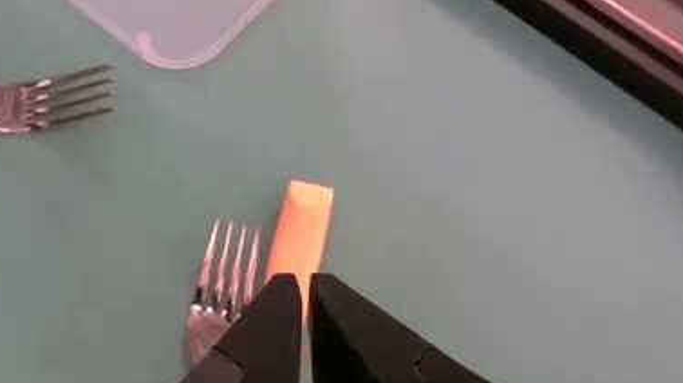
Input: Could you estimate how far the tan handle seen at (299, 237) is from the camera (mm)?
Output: 222 mm
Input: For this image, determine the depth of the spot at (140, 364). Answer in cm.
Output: 20.8 cm
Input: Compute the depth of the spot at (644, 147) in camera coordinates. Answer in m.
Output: 0.274 m
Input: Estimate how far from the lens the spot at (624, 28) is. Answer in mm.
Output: 279 mm
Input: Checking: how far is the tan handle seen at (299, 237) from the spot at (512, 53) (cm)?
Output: 13.6 cm
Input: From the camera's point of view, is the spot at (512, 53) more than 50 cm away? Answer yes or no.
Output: No
